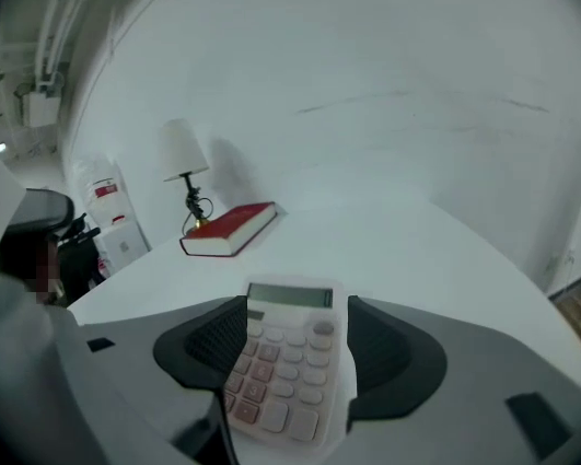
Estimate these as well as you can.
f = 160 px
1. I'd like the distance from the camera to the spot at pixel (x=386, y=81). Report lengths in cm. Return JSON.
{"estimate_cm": 30.0}
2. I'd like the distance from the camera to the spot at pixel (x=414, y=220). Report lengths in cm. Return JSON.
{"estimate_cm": 32.2}
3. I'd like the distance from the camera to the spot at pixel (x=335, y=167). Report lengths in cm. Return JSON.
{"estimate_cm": 45.6}
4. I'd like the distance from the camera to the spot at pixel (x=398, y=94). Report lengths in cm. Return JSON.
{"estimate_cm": 30.7}
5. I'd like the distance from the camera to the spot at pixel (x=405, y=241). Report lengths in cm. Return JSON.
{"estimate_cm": 26.6}
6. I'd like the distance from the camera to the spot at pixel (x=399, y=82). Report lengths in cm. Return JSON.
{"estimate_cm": 28.9}
